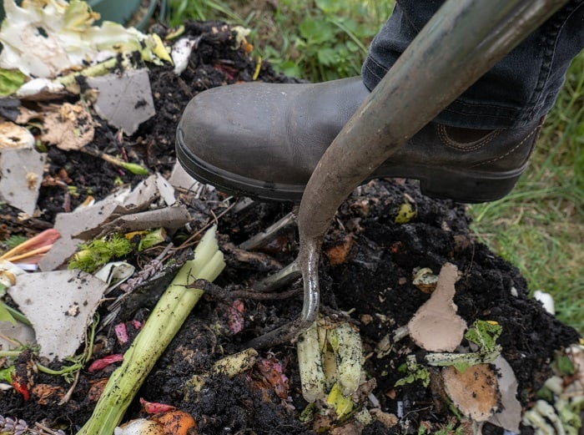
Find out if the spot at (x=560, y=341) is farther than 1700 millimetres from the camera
Nope
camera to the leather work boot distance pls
Around 604 millimetres
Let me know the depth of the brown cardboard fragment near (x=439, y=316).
Around 646 millimetres
